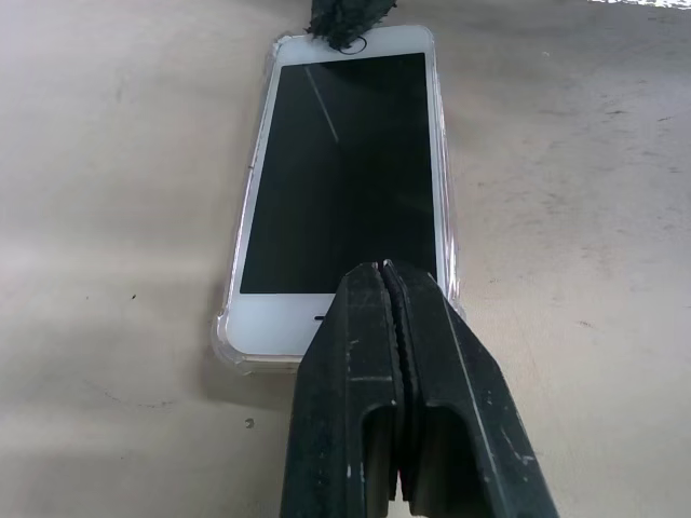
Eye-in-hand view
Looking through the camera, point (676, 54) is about 14.5 centimeters away.
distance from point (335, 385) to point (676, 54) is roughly 16.9 centimeters
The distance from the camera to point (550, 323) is 10.8 centimeters.
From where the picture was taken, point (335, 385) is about 6.1 centimeters away.
